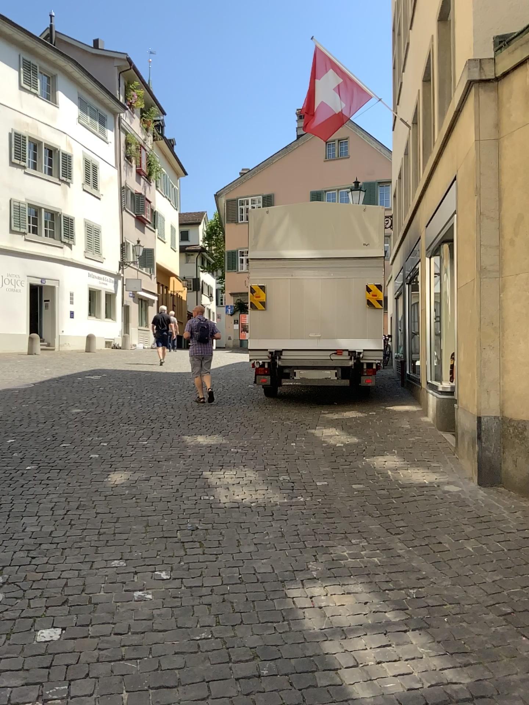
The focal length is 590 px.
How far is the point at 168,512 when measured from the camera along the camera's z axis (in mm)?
4430

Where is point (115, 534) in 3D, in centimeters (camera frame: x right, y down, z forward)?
(-102, 125, 398)

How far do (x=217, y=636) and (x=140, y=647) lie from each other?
1.17 ft

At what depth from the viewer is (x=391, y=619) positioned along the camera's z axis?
9.68 feet

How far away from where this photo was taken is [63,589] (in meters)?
3.19

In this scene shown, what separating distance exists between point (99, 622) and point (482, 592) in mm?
2037

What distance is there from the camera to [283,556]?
3.68 meters

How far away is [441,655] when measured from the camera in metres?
2.65

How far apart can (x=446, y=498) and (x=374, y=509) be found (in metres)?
0.64

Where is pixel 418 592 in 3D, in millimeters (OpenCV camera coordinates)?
(844, 1332, 3234)

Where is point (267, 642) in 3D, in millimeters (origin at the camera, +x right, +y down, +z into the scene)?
(8, 1355, 2730)

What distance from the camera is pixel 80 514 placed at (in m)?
4.34

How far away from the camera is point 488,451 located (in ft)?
16.1

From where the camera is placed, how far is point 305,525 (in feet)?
13.7

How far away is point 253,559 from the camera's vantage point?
3633 mm
